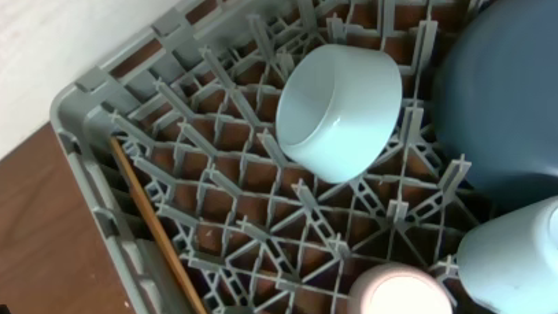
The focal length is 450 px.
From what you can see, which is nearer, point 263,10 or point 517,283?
point 517,283

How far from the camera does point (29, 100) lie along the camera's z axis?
49.9 centimetres

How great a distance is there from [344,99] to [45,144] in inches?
15.59

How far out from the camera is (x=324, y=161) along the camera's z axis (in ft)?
1.181

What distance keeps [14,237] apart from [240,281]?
29.7 centimetres

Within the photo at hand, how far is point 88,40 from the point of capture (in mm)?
489

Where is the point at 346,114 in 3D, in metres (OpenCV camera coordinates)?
(0.048, -0.031, 0.337)

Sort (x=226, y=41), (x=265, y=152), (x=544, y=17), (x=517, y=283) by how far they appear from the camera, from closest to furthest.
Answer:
1. (x=517, y=283)
2. (x=544, y=17)
3. (x=265, y=152)
4. (x=226, y=41)

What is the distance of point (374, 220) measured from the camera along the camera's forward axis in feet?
1.344

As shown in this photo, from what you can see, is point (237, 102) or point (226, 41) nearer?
point (237, 102)

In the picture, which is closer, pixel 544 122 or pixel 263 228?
pixel 544 122

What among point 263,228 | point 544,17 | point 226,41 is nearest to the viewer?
point 544,17

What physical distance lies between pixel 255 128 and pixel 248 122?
11mm

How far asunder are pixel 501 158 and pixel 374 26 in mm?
204

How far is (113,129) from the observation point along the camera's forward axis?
48.7 centimetres

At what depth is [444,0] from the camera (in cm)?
46.3

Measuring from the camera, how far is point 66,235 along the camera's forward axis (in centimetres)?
48.9

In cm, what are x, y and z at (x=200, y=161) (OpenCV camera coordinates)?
(-8.4, 0.5, 47.1)

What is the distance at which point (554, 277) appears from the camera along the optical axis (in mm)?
276

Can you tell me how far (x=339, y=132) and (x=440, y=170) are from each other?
0.415 feet

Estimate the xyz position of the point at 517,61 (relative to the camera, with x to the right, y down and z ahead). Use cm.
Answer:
(16.9, -6.8, 34.5)

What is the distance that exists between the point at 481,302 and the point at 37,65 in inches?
19.05

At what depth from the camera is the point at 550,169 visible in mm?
318
